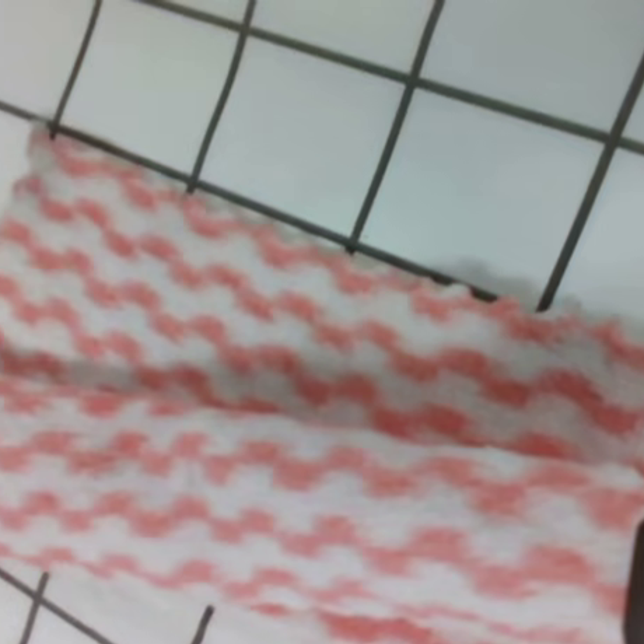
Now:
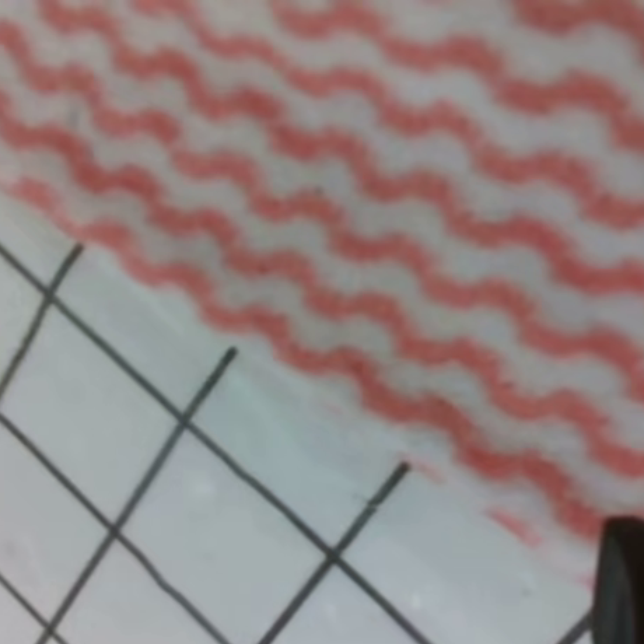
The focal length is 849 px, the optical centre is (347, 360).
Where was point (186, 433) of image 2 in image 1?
out of view
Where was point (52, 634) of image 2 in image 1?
out of view
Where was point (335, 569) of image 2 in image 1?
out of view
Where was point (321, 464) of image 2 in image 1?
out of view
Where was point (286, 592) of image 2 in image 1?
out of view
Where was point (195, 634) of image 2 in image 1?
out of view
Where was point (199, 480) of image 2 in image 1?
out of view
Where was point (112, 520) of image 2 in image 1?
out of view
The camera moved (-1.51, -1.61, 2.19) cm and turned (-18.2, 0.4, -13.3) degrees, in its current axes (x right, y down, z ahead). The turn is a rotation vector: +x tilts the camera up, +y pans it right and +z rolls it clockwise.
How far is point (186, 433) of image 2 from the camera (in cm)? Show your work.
In image 1: out of view, so can't triangulate
Depth by eye ≈ 22.8 cm
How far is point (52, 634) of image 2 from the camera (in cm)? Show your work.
In image 1: out of view, so can't triangulate
Depth by eye ≈ 25.6 cm
